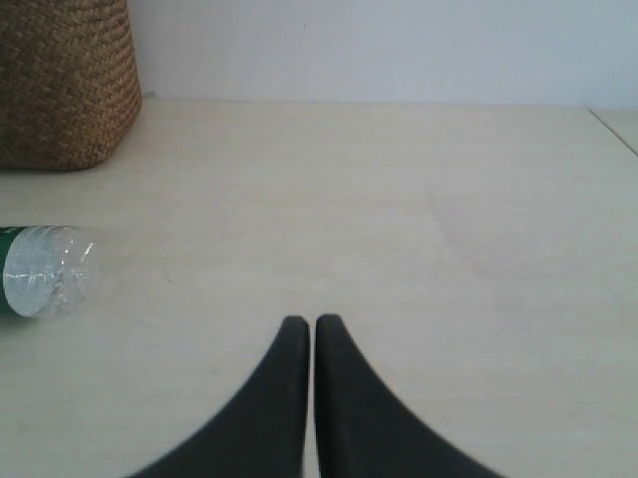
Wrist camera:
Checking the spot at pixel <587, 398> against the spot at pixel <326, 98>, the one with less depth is the spot at pixel <587, 398>.
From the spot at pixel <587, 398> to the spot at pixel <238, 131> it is 17.6 inches.
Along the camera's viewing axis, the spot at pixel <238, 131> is 23.5 inches out.
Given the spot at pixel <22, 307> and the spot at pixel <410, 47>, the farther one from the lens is the spot at pixel <410, 47>.
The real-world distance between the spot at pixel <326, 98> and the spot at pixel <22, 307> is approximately 17.6 inches.
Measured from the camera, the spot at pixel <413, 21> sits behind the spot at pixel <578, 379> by 10.9 inches.
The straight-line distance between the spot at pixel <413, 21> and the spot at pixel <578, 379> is 17.3 inches.
